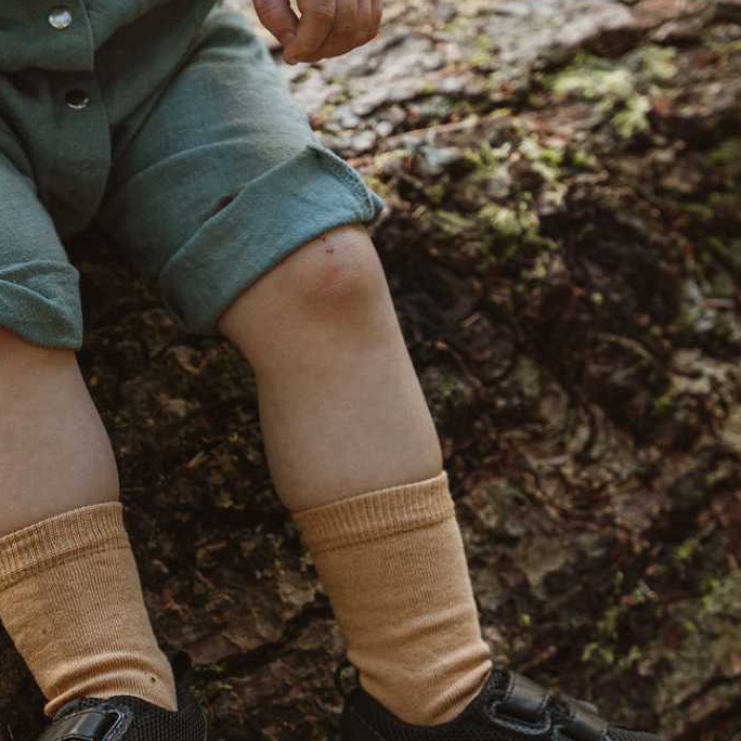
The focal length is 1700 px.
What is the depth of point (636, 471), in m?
0.764
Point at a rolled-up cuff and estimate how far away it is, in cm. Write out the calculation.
Pixel: (263, 231)
Endpoints: (166, 303), (353, 168)
Size in pixels = √((353 - 166)² + (303 - 168)²) = 231 px
True size ≈ 8.6 cm
Distance from the camera = focal length · true size / size in pixels = 1700 · 8.6 / 231 = 63.3 cm
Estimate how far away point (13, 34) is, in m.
0.642
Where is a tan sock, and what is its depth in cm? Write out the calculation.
Pixel: (402, 595)
Endpoints: (367, 492), (444, 722)
Size in pixels = √((444 - 367)² + (722 - 492)²) = 243 px
True size ≈ 9.0 cm
Distance from the camera = focal length · true size / size in pixels = 1700 · 9.0 / 243 = 63.0 cm
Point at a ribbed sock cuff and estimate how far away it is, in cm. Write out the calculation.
Pixel: (376, 514)
Endpoints: (300, 533), (451, 496)
Size in pixels = √((451 - 300)² + (533 - 496)²) = 155 px
True size ≈ 5.7 cm
Distance from the camera = focal length · true size / size in pixels = 1700 · 5.7 / 155 = 62.5 cm
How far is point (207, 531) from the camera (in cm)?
69.1
